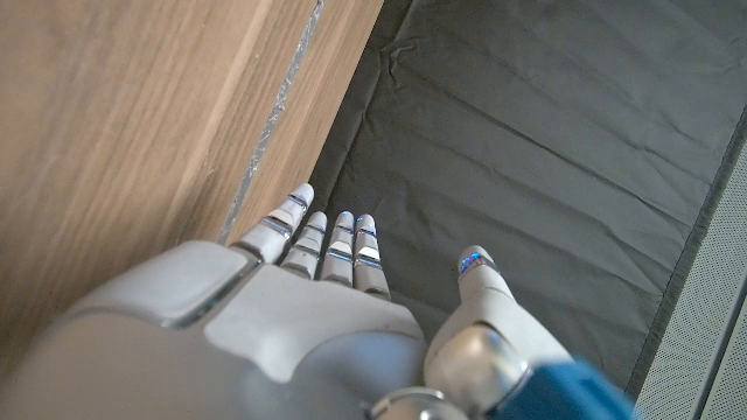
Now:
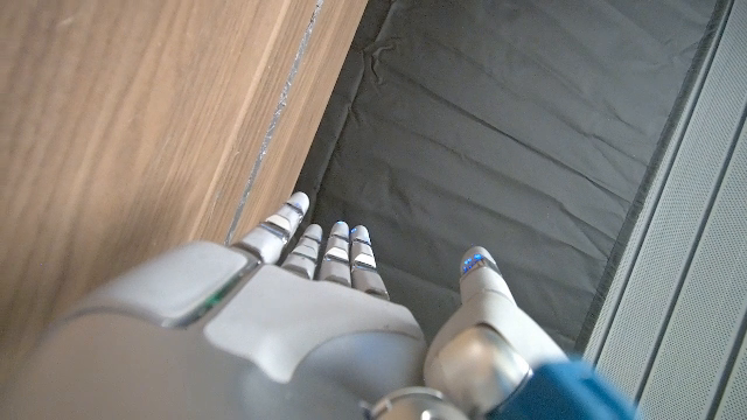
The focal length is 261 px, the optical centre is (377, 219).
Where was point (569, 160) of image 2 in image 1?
[616, 177]
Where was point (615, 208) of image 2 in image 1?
[672, 233]
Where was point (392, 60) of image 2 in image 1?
[412, 61]
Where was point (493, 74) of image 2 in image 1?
[527, 77]
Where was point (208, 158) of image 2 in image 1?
[157, 180]
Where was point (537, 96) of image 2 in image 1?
[579, 103]
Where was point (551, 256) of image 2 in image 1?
[595, 288]
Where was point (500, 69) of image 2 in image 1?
[535, 72]
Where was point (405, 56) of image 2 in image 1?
[427, 57]
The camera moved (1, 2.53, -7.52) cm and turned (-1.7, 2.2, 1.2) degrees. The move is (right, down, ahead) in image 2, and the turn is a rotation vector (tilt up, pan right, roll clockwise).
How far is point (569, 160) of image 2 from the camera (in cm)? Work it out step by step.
Same point in image 1: (616, 177)
Lens distortion: small
Without the rotation = (616, 177) rotated by (1.7, -2.2, -1.2) degrees = (598, 166)
Shift in x = 598 - 569 = 29 px
Pixels from centre = 598 - 377 = 221 px
Depth = (focal length × move right - pixels from centre × move ahead) / shift = (261 × 1 - 221 × (-7.52)) / 29 = (261 - (-1661.92)) / 29 = 1922.92 / 29 = 66.3 cm
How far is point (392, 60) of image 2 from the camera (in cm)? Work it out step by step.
Same point in image 1: (412, 61)
Lens distortion: small, but non-square pixels can throw off triangulation
Depth by eye ≈ 58.8 cm
